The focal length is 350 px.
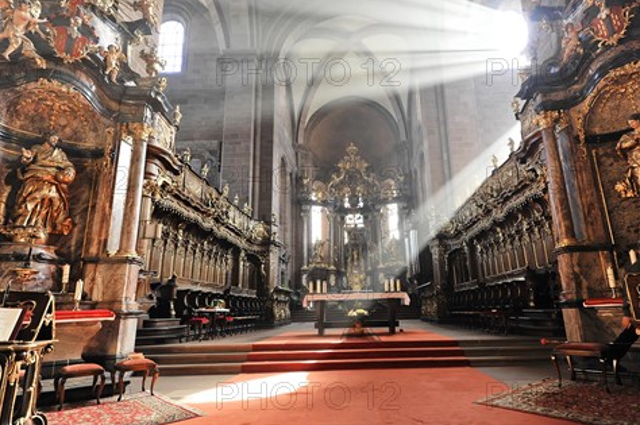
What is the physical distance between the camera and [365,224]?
2254 cm

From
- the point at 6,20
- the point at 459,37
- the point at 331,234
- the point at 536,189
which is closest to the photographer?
the point at 6,20

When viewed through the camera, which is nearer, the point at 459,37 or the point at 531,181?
the point at 531,181

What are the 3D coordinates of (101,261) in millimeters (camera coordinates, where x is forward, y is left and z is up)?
(6193, 3577, -810)

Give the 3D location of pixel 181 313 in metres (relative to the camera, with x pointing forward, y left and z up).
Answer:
(8.80, 3.27, -2.44)

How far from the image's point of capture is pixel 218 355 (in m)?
6.25

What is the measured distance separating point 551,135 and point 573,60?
1.34 metres

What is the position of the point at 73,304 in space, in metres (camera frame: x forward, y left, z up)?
(5.87, 3.81, -1.44)

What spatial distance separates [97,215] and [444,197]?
12.5 meters

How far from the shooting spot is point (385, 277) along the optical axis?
20.4 meters

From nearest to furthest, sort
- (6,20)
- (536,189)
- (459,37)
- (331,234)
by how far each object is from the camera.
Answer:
(6,20)
(536,189)
(459,37)
(331,234)

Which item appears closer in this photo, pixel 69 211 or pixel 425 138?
pixel 69 211

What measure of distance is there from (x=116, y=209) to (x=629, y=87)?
892 cm

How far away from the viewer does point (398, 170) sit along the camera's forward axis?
2350 centimetres

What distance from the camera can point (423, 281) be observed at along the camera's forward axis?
16610 millimetres

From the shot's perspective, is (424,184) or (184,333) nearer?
(184,333)

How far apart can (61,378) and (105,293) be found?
207cm

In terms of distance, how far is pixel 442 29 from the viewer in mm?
16046

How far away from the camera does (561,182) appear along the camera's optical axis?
578 centimetres

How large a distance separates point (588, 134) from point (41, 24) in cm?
956

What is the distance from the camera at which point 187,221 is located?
9.79 meters

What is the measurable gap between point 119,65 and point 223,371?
5892 mm

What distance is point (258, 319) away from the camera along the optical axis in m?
12.7
